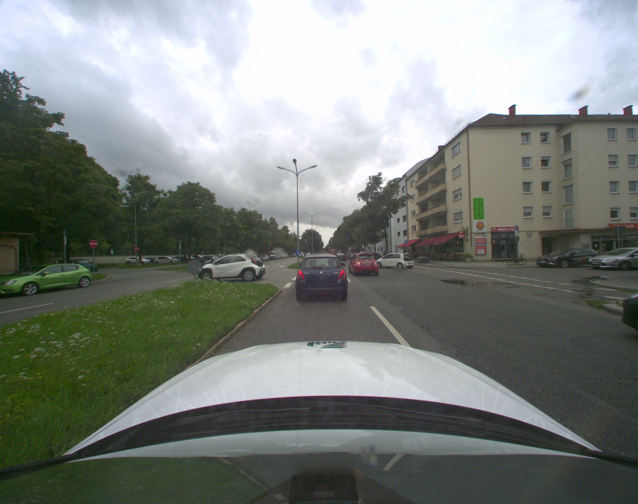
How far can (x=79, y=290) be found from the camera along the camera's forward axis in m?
12.6

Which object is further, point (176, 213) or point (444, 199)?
point (444, 199)

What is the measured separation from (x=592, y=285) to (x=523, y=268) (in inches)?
334

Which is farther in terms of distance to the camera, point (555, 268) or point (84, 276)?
point (555, 268)

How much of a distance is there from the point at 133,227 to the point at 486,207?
5240 cm

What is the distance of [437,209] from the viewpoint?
109ft

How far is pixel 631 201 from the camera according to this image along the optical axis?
2472 centimetres

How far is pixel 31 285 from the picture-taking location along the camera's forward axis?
11.3 m

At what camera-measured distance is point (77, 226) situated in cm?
1689

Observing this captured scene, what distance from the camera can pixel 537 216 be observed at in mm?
26249

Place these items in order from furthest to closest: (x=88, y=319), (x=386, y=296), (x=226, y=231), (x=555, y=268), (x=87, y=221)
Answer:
(x=226, y=231) > (x=555, y=268) > (x=87, y=221) > (x=386, y=296) > (x=88, y=319)

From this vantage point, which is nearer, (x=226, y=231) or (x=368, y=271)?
(x=368, y=271)

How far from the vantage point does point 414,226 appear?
42954 millimetres

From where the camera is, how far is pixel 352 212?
58115 mm

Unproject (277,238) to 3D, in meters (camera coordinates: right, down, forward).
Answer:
(-14.67, -3.92, 75.59)

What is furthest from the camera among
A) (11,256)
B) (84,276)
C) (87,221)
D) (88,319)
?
(11,256)

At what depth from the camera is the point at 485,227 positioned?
26.0 m

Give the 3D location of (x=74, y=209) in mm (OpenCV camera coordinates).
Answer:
(-15607, -2532, 14959)

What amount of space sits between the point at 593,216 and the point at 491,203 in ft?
31.7

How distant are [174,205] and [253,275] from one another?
2282 centimetres

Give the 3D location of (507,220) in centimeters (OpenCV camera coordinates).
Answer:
(2021, -331, 2619)

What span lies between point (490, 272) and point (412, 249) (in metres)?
28.5

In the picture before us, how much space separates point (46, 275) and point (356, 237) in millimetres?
44317
